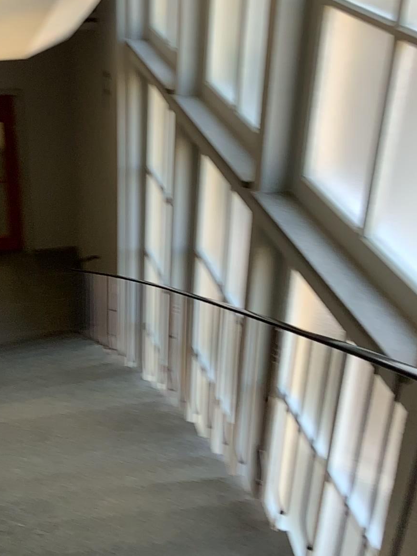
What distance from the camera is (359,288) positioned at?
2.99m

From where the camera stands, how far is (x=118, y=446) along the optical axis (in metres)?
4.15

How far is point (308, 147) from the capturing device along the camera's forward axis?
366 centimetres

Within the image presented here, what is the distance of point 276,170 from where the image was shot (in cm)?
368

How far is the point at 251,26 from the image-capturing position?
3.53 metres

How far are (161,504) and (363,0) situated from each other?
2.32 metres

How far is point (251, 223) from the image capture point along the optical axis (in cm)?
405

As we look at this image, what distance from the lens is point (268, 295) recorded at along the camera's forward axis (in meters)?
3.89

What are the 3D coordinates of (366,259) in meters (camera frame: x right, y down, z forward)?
(0.65, -0.08, 3.16)

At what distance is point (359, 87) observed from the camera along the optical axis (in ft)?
10.7

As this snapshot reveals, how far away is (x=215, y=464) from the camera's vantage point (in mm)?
3897

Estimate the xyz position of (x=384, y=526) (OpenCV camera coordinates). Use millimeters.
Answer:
(585, 824, 2618)

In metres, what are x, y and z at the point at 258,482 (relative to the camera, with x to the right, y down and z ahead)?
(0.23, 0.95, 3.63)
